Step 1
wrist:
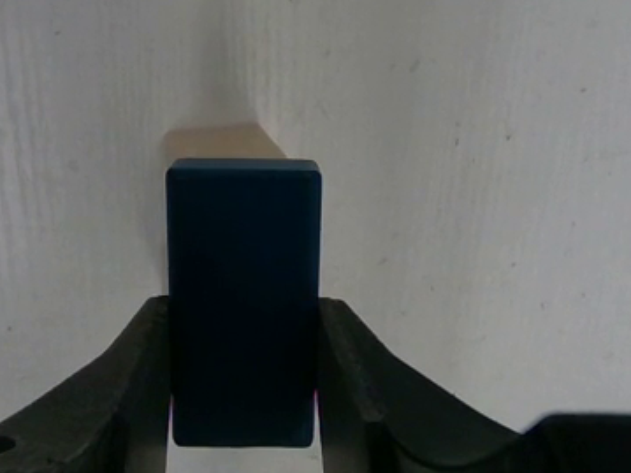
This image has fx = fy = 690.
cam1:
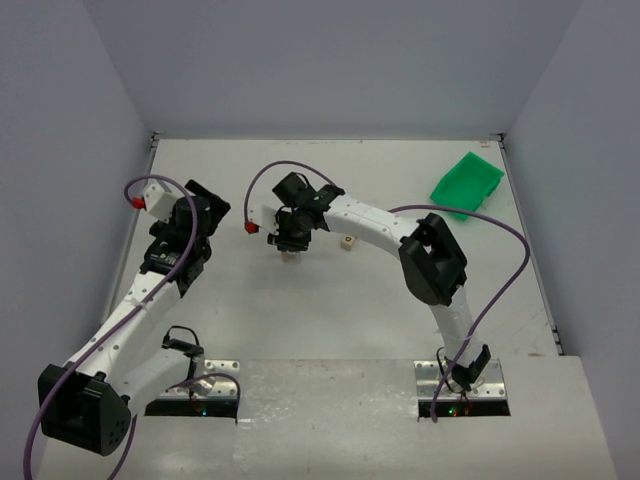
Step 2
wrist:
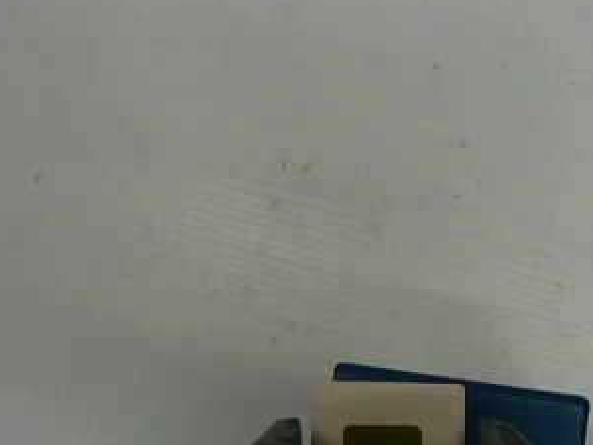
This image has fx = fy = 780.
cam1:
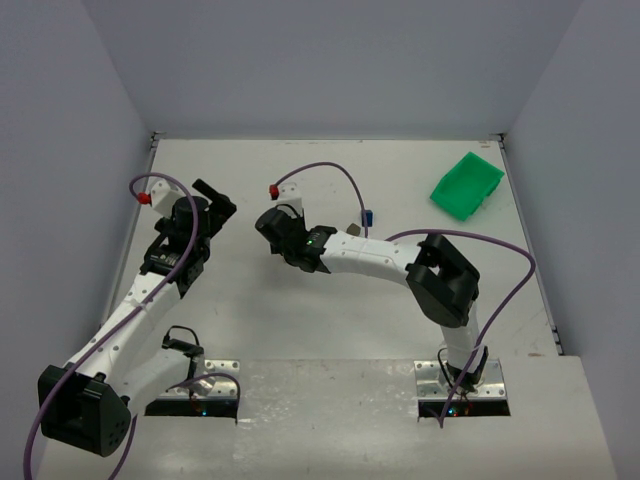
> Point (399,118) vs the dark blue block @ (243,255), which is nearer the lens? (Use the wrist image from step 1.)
dark blue block @ (243,255)
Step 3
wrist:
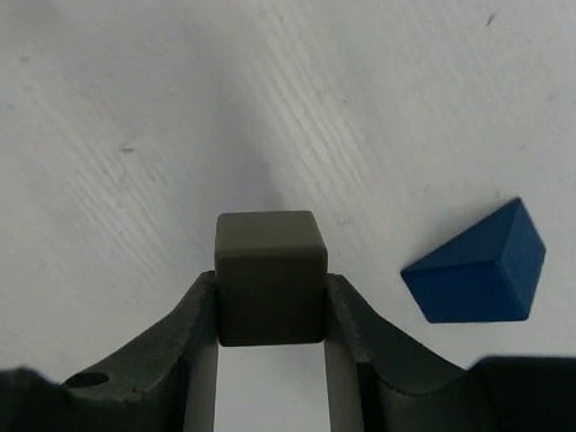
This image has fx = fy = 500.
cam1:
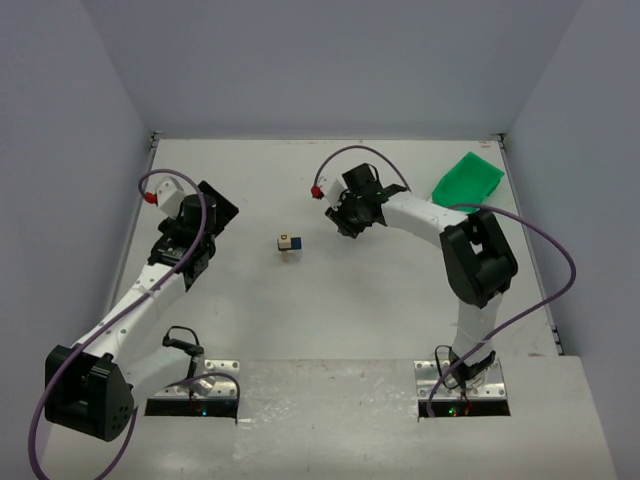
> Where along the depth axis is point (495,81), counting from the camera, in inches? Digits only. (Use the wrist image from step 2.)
10.2
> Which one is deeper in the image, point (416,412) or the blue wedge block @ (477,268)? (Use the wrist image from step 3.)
blue wedge block @ (477,268)
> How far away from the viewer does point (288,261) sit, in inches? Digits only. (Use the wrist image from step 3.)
5.1
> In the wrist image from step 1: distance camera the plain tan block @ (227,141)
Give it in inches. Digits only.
7.7
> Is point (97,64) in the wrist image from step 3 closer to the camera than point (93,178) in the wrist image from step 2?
yep
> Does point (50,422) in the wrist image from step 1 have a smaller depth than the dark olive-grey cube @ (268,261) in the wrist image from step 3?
yep
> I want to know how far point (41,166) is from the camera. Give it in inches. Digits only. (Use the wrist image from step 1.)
7.6
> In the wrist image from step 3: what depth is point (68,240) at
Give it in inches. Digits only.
7.1
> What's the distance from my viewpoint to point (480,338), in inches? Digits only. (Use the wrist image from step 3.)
8.5
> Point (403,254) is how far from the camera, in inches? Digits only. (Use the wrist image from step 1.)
9.0
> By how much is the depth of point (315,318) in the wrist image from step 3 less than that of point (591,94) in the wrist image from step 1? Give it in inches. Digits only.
3.4
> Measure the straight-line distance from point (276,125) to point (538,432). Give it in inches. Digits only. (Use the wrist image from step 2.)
5.8
